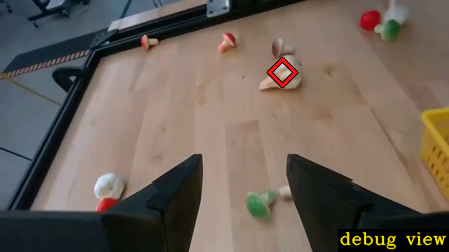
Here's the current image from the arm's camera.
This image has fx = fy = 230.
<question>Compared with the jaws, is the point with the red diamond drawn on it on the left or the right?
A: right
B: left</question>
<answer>A</answer>
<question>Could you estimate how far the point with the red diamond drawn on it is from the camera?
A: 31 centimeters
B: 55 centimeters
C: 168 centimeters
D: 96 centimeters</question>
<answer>A</answer>
